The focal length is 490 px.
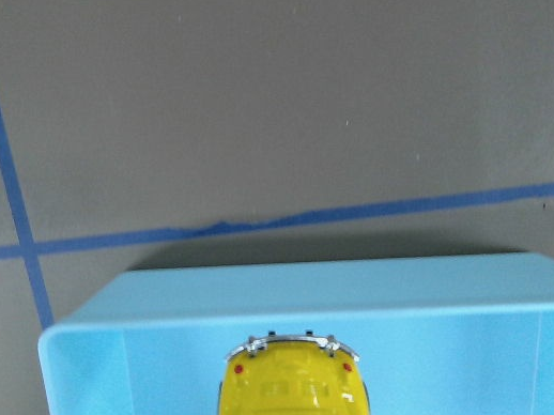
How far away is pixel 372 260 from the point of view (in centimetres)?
34.5

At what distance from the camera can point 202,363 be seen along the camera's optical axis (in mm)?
363

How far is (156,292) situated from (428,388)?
0.218 meters

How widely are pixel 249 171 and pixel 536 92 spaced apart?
197 millimetres

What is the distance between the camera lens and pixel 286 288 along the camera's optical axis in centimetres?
29.5

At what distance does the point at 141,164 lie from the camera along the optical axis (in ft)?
1.097

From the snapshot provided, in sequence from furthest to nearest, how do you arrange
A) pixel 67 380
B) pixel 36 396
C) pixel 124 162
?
pixel 36 396 → pixel 124 162 → pixel 67 380

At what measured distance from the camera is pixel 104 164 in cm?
33.3

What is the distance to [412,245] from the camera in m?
0.353

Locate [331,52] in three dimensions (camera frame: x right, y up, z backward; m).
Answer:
(0.035, 0.101, -0.323)

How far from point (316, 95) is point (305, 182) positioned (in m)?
0.058

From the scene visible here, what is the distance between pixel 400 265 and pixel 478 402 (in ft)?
0.445

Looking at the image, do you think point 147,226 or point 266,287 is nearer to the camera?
point 266,287

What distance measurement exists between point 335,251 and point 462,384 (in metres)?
0.141

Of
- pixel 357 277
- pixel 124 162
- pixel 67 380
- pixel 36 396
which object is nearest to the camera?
pixel 67 380

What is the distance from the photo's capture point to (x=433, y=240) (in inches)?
13.88

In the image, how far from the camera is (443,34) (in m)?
0.324

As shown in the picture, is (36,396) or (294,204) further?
(36,396)

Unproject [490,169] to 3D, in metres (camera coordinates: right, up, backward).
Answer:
(0.145, 0.026, -0.344)

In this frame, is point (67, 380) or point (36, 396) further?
point (36, 396)

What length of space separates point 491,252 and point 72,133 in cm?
30.3

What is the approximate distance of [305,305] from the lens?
0.873ft

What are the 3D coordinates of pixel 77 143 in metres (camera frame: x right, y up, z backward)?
(-0.136, 0.043, -0.330)
